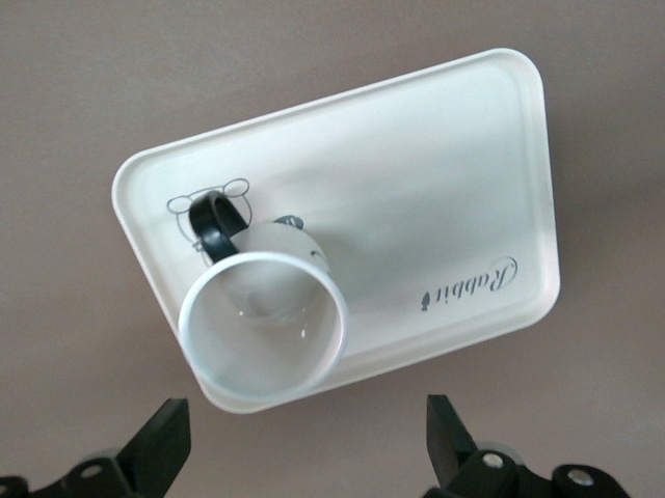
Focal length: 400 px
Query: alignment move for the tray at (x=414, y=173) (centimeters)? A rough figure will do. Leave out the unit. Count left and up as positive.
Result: [-7, 11]
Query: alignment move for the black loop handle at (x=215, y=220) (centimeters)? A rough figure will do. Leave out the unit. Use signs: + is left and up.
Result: [6, 8]
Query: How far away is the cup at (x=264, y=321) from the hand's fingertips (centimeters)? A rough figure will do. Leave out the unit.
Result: 16
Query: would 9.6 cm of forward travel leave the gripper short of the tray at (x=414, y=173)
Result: Yes.
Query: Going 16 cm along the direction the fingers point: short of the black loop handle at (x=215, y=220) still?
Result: No.
